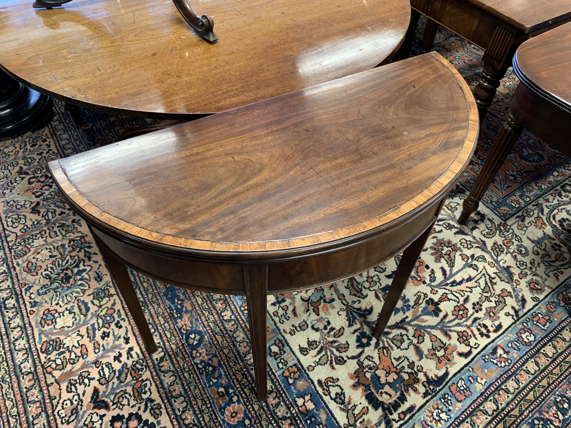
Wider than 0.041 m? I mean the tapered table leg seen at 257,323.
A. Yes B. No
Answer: A
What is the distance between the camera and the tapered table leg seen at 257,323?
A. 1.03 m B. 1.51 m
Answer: B
